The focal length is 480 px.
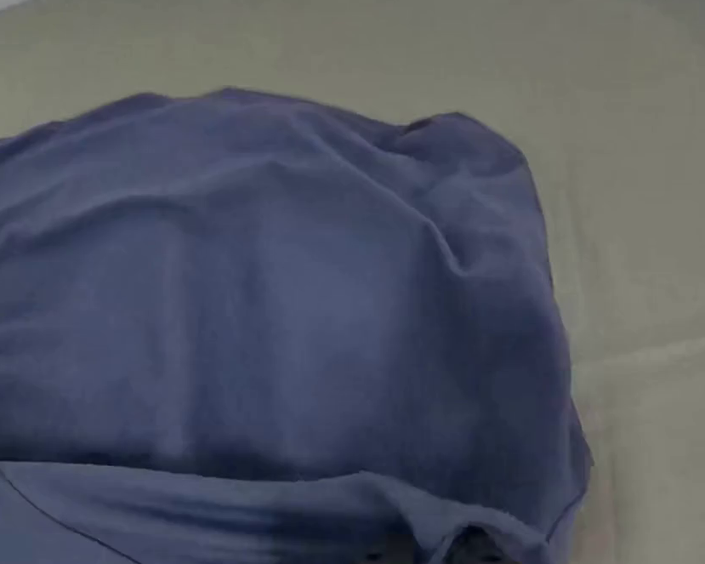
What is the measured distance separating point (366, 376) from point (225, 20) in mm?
390

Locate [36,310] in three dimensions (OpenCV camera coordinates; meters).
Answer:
(-0.142, 0.010, 0.189)

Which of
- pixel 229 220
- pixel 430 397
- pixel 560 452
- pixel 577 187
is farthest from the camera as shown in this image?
pixel 577 187

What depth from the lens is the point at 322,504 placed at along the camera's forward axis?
130mm

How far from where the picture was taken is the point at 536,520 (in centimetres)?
11.6

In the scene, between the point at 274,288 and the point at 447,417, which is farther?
the point at 274,288

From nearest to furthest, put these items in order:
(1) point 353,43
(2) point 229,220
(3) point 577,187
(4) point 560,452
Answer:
(4) point 560,452, (2) point 229,220, (3) point 577,187, (1) point 353,43

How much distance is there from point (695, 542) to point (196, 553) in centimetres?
16.2

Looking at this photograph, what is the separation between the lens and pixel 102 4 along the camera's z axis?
536 mm

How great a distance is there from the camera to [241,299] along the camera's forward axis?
178mm

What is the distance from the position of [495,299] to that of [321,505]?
8.5cm

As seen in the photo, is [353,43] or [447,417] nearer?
[447,417]

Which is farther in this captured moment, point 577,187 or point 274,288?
point 577,187

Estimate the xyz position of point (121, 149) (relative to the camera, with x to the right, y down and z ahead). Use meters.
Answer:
(-0.123, -0.069, 0.233)

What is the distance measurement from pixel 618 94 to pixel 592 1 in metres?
0.237

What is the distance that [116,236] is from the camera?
0.201 meters

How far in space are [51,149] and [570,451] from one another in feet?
0.988

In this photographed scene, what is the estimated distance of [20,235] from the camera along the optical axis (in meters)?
0.209

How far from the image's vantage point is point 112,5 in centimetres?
52.0

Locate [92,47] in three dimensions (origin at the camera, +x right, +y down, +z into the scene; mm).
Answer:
(-269, -234, 413)

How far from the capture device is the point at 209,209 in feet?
0.658

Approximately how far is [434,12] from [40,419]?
41.0 cm

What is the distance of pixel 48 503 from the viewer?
5.30 inches
